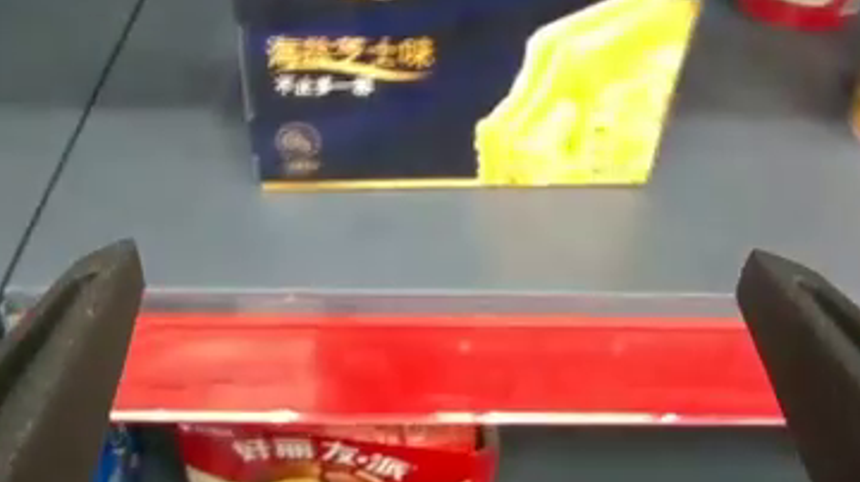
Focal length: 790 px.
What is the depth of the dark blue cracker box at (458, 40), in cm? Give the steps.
Real size ~ 16.8 cm
Endpoints: (240, 40), (689, 40)
Apparent size = 689 - 240 = 449 px
Distance = focal length * real size / apparent size = 790 * 16.8 / 449 = 29.6 cm
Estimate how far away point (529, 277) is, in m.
0.298
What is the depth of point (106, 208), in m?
0.320
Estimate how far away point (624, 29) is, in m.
0.292
